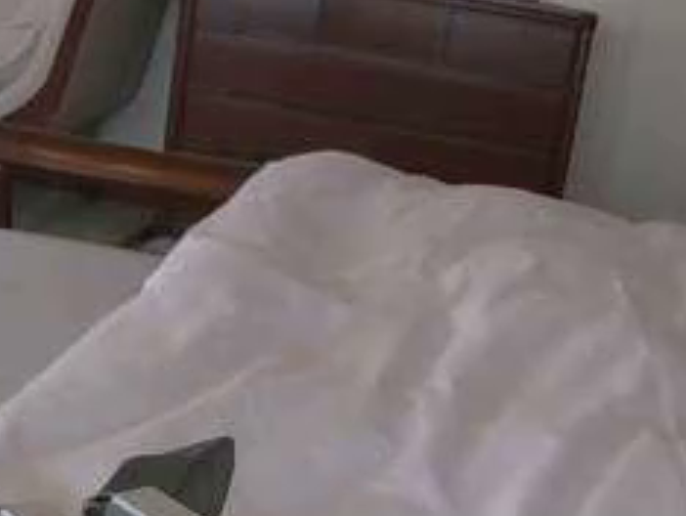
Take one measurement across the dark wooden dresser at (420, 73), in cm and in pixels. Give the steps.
Real size ≈ 112.2 cm
Endpoints: (176, 46), (578, 92)
Size in pixels = √((578 − 176)² + (92 − 46)²) = 405 px
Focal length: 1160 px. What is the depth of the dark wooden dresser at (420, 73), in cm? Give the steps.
Distance = focal length × real size / size in pixels = 1160 × 112.2 / 405 = 321.4 cm
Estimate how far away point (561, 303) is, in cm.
118.8
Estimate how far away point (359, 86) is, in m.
3.217
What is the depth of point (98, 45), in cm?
308.1
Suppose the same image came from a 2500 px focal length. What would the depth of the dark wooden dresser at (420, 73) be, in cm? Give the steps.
Distance = focal length × real size / size in pixels = 2500 × 112.2 / 405 = 692.6 cm
